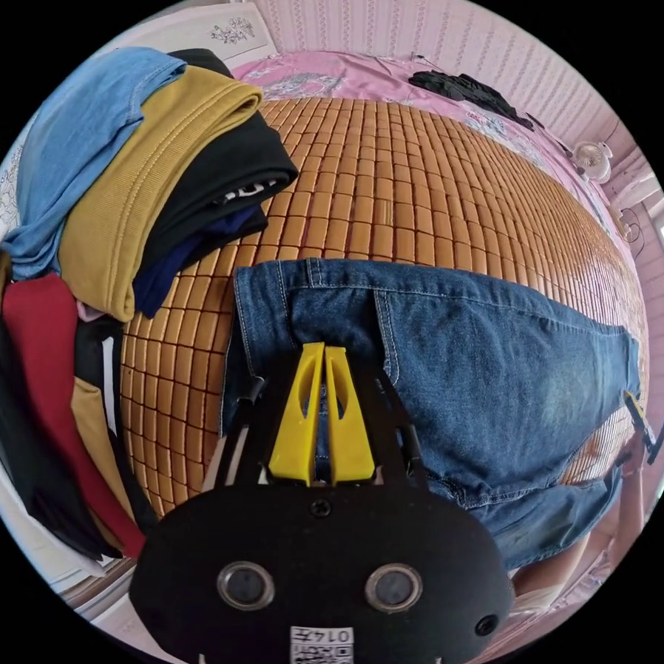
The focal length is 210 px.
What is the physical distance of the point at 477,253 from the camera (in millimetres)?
210

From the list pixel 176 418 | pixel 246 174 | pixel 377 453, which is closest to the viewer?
pixel 377 453

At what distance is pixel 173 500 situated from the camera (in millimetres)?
158

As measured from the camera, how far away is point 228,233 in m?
0.181

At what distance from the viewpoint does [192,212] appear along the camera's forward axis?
0.439 ft

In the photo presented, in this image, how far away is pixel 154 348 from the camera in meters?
0.192

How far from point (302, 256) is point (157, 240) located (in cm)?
14.1

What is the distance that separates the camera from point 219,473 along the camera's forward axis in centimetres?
5.4

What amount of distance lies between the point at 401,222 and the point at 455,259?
0.246ft

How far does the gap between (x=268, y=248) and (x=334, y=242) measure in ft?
0.237

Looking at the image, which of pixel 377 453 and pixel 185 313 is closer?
pixel 377 453

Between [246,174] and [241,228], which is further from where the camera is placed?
[241,228]

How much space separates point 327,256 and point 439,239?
13.4 centimetres

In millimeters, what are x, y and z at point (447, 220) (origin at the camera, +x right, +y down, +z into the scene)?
(144, -141, 217)

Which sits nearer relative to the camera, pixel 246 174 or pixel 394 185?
pixel 246 174

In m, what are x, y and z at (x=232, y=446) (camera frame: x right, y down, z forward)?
(-0.036, 0.041, 0.063)

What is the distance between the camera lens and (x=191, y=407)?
0.180 meters

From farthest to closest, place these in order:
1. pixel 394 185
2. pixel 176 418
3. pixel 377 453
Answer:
1. pixel 394 185
2. pixel 176 418
3. pixel 377 453

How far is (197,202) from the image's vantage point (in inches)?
5.16

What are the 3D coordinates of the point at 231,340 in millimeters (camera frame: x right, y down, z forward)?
(-97, 7, 187)

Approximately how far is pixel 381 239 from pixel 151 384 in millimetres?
311

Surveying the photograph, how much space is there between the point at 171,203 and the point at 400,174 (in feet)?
0.896

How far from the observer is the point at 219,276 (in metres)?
0.207
